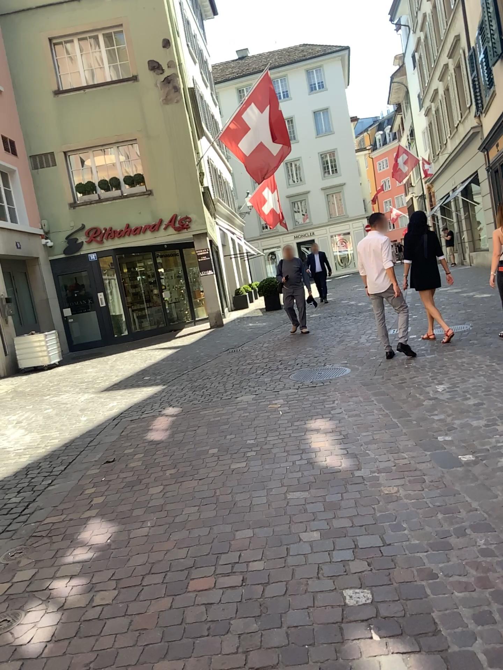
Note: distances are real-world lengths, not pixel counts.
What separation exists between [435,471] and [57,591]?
7.05 ft

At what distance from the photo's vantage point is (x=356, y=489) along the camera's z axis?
3.23m

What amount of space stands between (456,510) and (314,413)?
2.09 metres

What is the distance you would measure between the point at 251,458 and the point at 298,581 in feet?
5.42

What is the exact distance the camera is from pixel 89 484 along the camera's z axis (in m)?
4.10

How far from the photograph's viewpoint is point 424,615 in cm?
206

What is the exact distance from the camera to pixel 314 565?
98.3 inches

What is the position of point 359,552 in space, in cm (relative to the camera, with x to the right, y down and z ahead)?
(48, 100, 255)

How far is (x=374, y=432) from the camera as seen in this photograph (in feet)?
13.6

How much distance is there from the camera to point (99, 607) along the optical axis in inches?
96.7

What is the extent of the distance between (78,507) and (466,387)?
10.8 feet

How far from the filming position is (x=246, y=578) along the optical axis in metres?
2.48

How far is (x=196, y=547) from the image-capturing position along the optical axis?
2842mm

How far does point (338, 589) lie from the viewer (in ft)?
7.52

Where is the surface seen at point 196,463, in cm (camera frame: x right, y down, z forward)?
(-41, 96, 413)

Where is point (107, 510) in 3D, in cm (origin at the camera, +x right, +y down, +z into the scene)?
(-92, 112, 354)
